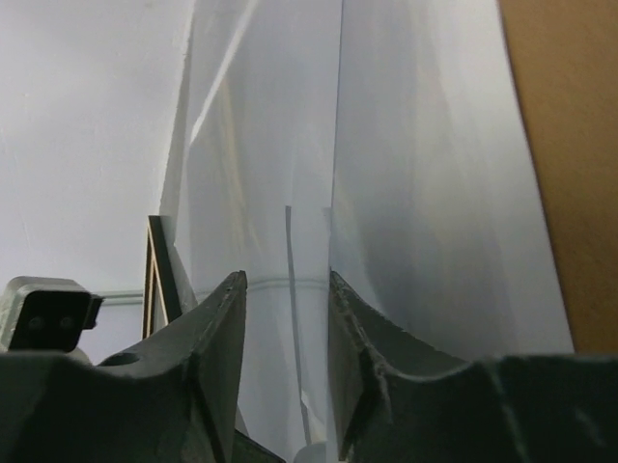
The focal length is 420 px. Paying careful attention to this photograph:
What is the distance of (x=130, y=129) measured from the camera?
63.0 cm

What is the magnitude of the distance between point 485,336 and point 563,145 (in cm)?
5.0

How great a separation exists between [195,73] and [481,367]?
0.492 metres

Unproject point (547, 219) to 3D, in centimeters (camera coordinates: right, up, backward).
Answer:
(5.3, 0.3, -9.5)

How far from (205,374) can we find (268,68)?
0.217 metres

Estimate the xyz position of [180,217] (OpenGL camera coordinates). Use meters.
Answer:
(-0.170, 0.018, -0.540)

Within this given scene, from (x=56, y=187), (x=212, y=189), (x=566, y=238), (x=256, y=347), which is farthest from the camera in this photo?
(x=56, y=187)

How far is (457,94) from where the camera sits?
11.9 cm

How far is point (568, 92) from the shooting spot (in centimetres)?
9.1

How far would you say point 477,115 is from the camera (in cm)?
11.2

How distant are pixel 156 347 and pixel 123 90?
1.924 feet

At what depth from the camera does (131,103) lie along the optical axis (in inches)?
23.28

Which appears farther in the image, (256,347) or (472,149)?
(256,347)

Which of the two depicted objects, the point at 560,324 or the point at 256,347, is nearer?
the point at 560,324

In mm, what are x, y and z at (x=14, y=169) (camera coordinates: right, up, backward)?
(-472, 100, -640)

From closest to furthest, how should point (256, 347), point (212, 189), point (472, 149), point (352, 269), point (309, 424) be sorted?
point (472, 149), point (352, 269), point (309, 424), point (256, 347), point (212, 189)

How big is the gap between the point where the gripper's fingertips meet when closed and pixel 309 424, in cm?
9.2

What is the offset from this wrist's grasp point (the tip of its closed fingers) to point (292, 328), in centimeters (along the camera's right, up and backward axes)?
(0.0, -3.4, -7.0)

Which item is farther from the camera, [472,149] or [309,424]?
[309,424]

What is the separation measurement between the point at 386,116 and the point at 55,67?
0.542 metres

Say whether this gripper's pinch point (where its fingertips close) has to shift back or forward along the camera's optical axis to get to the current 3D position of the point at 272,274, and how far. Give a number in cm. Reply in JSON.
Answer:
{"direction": "forward", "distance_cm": 9.5}

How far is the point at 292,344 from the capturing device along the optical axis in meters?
0.219

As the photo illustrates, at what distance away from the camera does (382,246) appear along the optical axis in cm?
15.0

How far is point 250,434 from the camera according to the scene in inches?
11.02

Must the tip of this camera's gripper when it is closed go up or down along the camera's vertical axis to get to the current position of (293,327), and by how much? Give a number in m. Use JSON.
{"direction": "down", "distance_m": 0.033}

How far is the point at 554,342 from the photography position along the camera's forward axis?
93mm

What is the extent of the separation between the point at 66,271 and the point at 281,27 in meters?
0.890
